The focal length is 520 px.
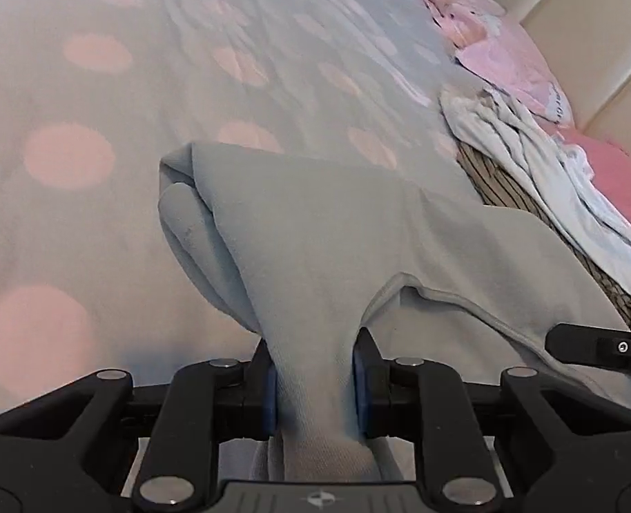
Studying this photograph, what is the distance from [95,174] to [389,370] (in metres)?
0.307

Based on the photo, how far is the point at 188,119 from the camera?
44.3 cm

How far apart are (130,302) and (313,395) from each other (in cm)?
22.0

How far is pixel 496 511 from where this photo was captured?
0.058 metres

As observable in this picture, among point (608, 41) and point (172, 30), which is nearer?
point (172, 30)

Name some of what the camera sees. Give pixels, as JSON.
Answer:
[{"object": "light grey garment", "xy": [317, 239]}]

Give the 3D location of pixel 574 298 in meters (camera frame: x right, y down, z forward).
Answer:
(0.123, 0.022, 0.224)

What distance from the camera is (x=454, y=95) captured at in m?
0.903

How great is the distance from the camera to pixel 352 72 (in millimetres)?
714

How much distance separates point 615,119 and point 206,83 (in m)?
1.135

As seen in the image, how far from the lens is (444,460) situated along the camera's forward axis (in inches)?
2.65

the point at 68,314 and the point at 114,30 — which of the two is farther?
the point at 114,30

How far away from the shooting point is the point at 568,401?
0.083 m

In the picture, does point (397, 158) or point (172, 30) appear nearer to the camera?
point (172, 30)

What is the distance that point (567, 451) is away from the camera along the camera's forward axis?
65mm

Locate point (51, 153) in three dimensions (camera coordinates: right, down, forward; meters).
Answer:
(-0.192, -0.071, 0.334)

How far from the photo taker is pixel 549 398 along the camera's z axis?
0.283 feet

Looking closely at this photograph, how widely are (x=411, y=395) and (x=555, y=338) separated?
14.2 centimetres
